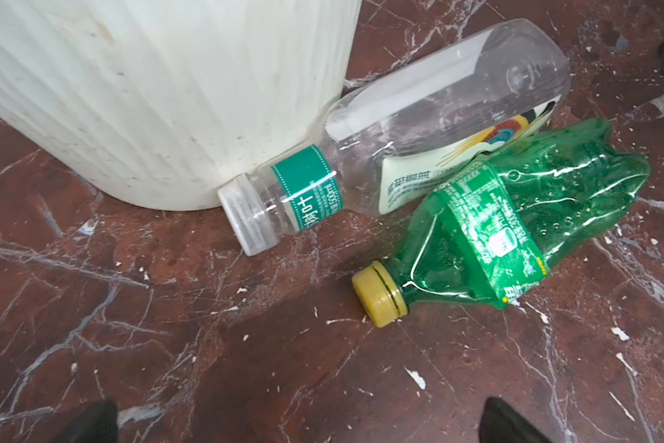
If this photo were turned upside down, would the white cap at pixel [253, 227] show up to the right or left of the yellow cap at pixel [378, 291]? right
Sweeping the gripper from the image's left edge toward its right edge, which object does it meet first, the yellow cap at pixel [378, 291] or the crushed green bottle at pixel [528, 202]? the yellow cap
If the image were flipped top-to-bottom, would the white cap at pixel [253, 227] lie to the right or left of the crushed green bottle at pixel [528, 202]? left
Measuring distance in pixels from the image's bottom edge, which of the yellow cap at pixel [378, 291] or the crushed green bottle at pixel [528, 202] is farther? the crushed green bottle
